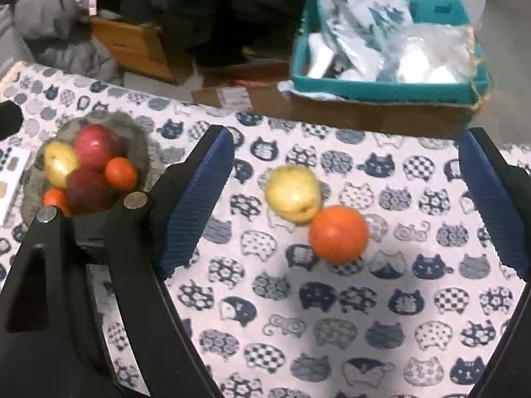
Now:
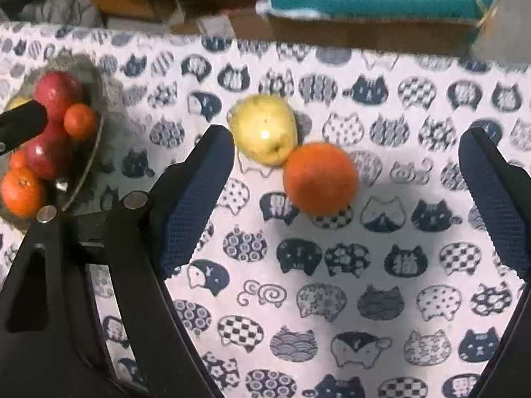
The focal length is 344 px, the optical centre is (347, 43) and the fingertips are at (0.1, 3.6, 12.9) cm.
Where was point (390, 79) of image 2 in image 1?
[397, 156]
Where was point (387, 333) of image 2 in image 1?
[390, 359]
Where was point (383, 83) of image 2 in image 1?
[390, 159]
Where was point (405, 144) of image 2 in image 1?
[407, 209]
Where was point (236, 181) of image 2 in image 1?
[265, 234]
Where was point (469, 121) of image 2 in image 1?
[461, 191]
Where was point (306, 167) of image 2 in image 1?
[328, 224]
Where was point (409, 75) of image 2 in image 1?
[413, 154]
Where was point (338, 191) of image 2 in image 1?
[353, 243]
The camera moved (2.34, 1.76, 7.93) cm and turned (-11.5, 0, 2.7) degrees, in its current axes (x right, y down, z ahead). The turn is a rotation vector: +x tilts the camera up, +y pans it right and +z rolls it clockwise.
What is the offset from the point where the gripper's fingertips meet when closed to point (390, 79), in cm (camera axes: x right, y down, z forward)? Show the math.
Same point in image 1: (397, 156)
Lens distortion: small
Corrected for the turn = (397, 156) rotated by (11.5, 0, -2.7) degrees = (398, 81)
Parallax in x = 398 − 390 = 8 px, too small to triangulate
Depth by eye ≈ 36.7 cm
Right of the camera ≈ 4.7 cm
Down from the camera ≈ 4.0 cm
From the fingertips = (right, down, depth) − fingertips = (4.7, 4.0, 36.7) − (0.1, 3.6, 12.9) = (4.6, 0.4, 23.8) cm
If I closed now, would that point be between the fingertips? no
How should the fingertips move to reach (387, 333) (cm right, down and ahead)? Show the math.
Same point in image 1: (390, 359)
Lens distortion: too large to triangulate
Depth by eye ≈ 21.2 cm
Right of the camera ≈ 3.4 cm
Down from the camera ≈ 24.7 cm
From the fingertips = (right, down, depth) − fingertips = (3.4, 24.7, 21.2) − (0.1, 3.6, 12.9) = (3.3, 21.1, 8.3) cm
If I closed now, would that point be between the fingertips? no
